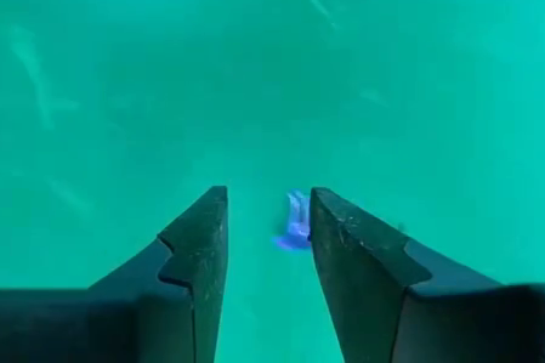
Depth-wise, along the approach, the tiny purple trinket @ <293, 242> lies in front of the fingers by 4.5 centimeters.
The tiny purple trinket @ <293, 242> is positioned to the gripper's right.
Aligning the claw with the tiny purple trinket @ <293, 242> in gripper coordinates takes 1.1 centimeters right and 4.0 centimeters down.
